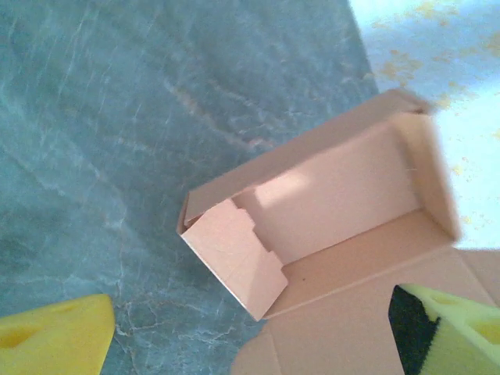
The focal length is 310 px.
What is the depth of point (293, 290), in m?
0.22
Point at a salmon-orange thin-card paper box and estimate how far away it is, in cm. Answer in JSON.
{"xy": [339, 216], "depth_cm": 21.8}
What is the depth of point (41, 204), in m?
0.17
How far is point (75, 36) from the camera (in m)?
0.17
